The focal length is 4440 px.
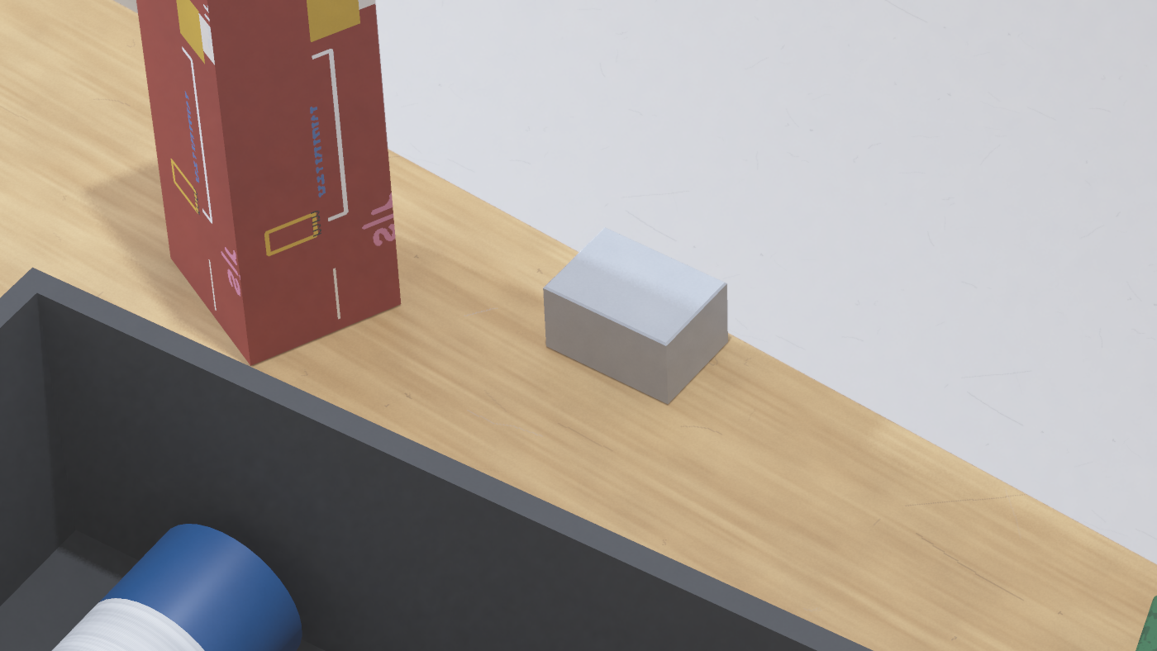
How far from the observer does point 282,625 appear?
58.76 inches

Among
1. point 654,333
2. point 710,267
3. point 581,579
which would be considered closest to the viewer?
point 581,579

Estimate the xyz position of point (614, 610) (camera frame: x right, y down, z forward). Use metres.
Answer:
(0.011, 0.091, 1.420)

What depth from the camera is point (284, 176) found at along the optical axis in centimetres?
158.8

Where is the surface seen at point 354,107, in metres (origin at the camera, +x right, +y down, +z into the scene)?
(-0.080, -0.078, 1.585)

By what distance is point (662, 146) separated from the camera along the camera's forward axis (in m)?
3.06

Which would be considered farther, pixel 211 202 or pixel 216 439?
pixel 211 202

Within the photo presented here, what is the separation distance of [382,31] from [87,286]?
149.5 centimetres

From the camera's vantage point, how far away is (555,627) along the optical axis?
144.5cm

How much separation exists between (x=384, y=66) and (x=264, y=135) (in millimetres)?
1563

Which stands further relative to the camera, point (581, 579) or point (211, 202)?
point (211, 202)

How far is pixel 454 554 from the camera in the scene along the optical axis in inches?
57.20

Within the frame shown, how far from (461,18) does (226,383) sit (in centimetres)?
171.4

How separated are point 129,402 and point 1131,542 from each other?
1.37 meters

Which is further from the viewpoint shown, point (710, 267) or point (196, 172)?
point (710, 267)

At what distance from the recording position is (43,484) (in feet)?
5.08

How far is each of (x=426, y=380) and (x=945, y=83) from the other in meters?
1.51

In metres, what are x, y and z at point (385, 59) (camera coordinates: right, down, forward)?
(-0.136, -0.188, 3.135)

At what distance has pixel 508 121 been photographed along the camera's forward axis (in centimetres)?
308.3

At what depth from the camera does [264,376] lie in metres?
1.47

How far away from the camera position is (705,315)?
161.5 centimetres

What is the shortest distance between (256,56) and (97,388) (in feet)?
0.43

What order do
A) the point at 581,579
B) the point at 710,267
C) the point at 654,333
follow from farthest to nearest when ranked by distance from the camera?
the point at 710,267 → the point at 654,333 → the point at 581,579
